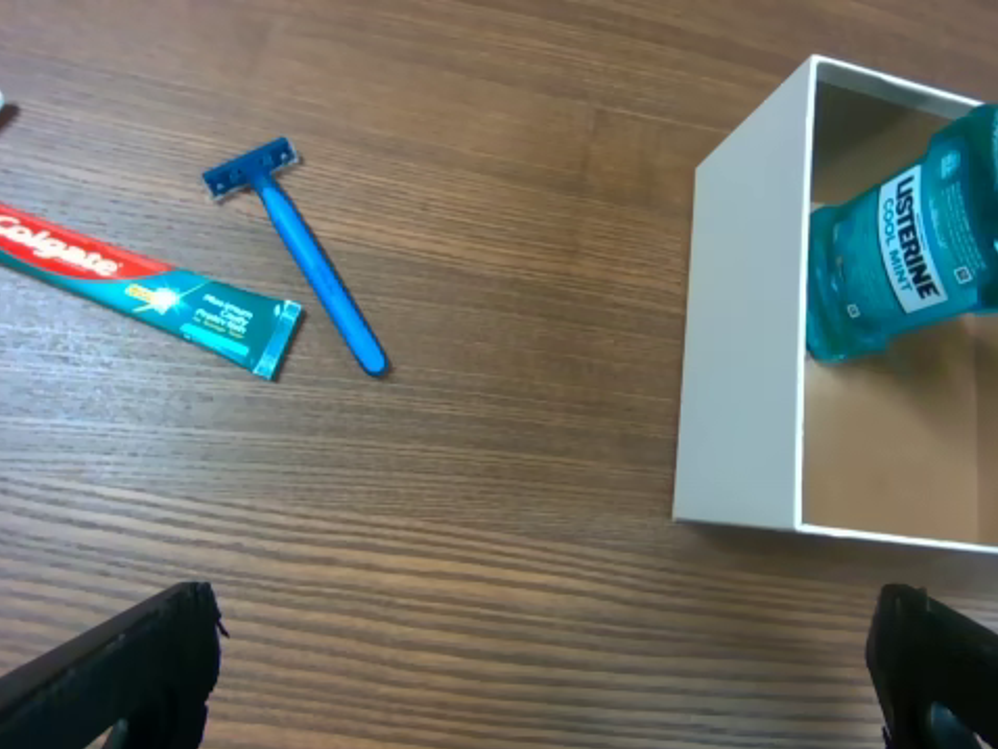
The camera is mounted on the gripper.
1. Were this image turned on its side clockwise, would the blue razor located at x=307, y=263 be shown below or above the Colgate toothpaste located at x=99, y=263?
below
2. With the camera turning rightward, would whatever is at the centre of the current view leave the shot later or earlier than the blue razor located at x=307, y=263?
later
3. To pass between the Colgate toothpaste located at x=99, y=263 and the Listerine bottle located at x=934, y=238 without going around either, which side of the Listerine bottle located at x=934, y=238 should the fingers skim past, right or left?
left
